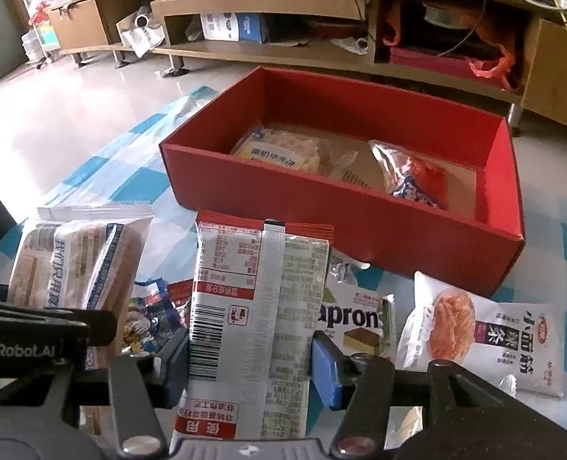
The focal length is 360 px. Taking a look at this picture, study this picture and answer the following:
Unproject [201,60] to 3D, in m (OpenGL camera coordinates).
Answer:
(-0.294, 0.643, -1.250)

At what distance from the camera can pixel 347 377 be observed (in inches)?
3.72

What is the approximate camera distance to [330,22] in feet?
3.260

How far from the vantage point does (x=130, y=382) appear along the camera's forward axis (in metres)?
0.074

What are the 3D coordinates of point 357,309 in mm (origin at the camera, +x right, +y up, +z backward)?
(49, -50, -230)

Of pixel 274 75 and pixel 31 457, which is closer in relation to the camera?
pixel 31 457

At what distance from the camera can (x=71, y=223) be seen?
0.186m

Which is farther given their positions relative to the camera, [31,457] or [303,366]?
[303,366]

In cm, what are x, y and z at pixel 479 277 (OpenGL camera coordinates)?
(14.2, -3.2, -23.6)

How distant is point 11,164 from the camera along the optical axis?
0.999 meters

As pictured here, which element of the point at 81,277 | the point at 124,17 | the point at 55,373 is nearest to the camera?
the point at 55,373

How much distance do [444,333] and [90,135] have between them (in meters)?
1.143

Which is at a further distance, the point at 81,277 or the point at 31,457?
the point at 81,277

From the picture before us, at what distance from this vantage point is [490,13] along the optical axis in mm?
709

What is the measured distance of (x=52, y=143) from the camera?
40.86 inches

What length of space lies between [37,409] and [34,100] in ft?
6.159

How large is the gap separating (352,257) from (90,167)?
0.320 metres

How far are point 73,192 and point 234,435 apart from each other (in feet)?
1.140

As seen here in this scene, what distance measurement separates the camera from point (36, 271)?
178mm

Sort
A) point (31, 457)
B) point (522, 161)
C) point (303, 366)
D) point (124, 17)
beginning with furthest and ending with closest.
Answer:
point (124, 17) > point (522, 161) > point (303, 366) > point (31, 457)

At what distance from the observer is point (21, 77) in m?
1.745

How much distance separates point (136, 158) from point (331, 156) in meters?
0.220

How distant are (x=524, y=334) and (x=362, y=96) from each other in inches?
11.01
